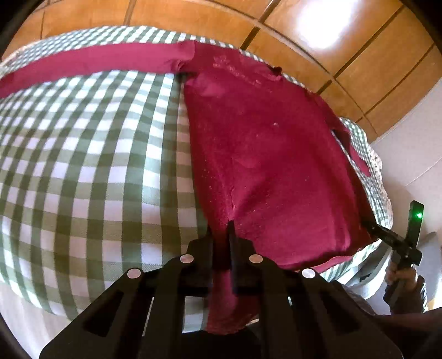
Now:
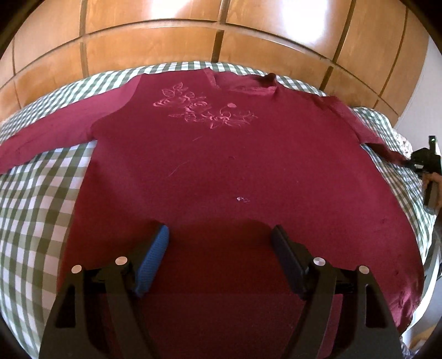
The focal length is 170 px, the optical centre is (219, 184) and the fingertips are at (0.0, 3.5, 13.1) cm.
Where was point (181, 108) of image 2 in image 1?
[232, 74]
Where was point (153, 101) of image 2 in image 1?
[210, 64]
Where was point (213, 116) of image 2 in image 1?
[251, 86]
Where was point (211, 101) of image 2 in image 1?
[246, 75]
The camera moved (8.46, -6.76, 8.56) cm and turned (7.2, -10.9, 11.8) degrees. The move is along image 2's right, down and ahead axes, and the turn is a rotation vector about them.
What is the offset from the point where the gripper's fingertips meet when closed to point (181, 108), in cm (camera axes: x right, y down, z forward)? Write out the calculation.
Match in image 1: (232, 74)
Lens distortion: noticeable, but triangulation still works here
With the camera's turn undone = (232, 74) rotated by (-7.2, 10.9, -11.8) degrees = (243, 97)
Parallax in x = 243 - 181 = 62 px
Pixels from centre = 243 - 219 = 24 px
Depth = (focal length × move right - pixels from centre × move ahead) / parallax = (170 × 8.46 - 24 × 8.56) / 62 = (1438.2 - 205.44) / 62 = 1232.76 / 62 = 19.9 cm
Right of the camera ≈ -4.9 cm
Down from the camera ≈ -9.8 cm
Offset = (right, down, depth) - fingertips = (-4.9, -9.8, 19.9) - (0.0, 3.5, 13.1) = (-4.9, -13.3, 6.8) cm
If I closed now, would that point be between the fingertips? no
